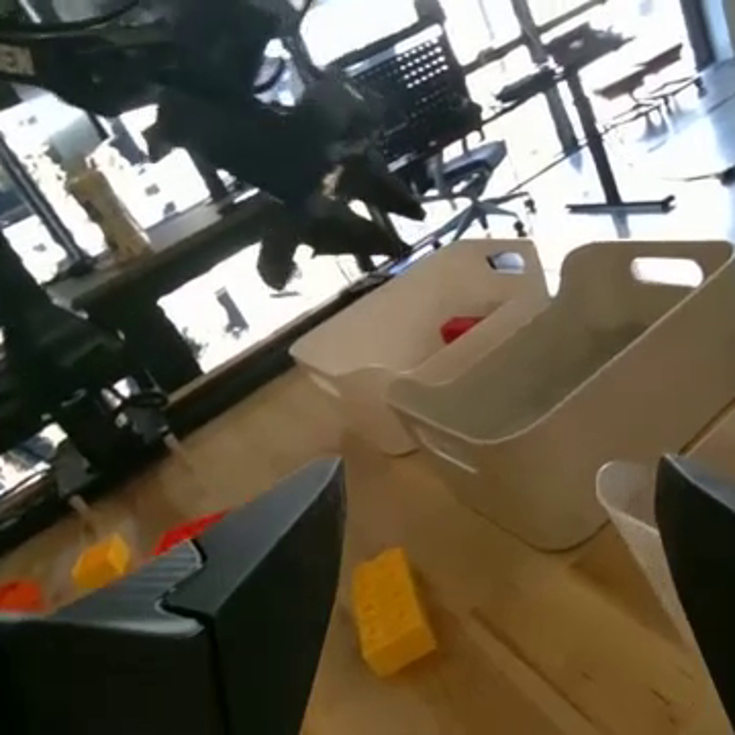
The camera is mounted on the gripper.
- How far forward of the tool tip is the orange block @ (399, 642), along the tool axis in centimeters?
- About 15.2 cm
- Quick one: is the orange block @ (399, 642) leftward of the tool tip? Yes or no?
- Yes
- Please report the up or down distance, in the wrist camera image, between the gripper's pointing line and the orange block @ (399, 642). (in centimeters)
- Down: 17.5 cm
